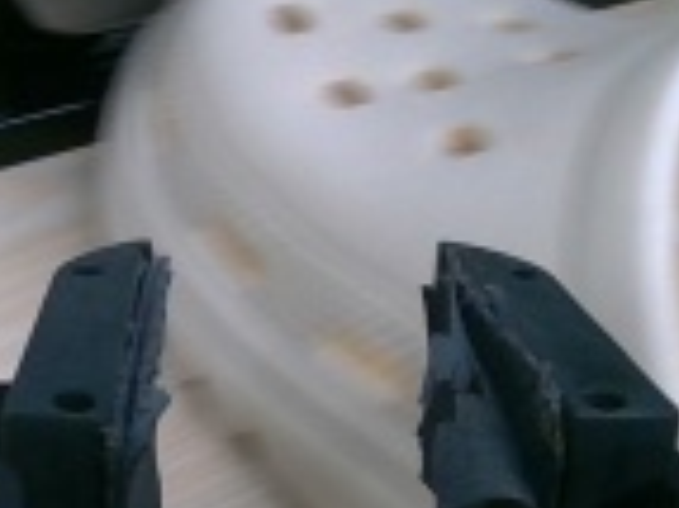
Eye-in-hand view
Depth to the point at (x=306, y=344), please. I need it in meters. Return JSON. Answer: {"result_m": 0.189}
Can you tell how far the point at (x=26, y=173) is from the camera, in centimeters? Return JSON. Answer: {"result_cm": 25.7}
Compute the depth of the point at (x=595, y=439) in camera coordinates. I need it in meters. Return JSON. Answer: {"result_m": 0.078}
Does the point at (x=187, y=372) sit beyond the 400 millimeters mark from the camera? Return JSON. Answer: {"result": false}
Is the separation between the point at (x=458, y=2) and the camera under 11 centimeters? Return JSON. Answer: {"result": false}
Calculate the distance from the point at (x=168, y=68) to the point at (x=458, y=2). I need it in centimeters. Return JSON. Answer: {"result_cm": 6.1}
